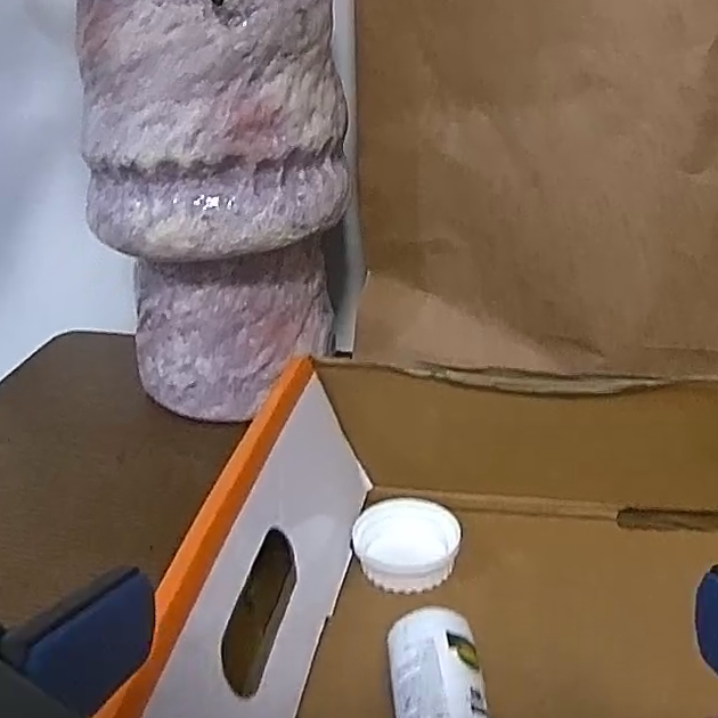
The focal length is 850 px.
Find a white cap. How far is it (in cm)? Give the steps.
Position in the image: (404, 540)
Endpoints: (352, 545), (458, 545)
Size in pixels = 458 − 352 = 106 px
Physical size ≈ 4.1 cm
Distance from the camera = focal length × physical size / size in pixels = 850 × 4.1 / 106 = 32.9 cm
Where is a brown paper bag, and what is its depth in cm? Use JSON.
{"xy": [568, 51], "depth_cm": 36.6}
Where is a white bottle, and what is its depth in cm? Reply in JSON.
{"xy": [441, 706], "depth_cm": 23.8}
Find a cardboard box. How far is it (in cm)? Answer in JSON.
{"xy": [593, 495], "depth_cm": 36.1}
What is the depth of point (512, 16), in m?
0.370
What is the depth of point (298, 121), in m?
0.372
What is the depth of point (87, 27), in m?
0.343
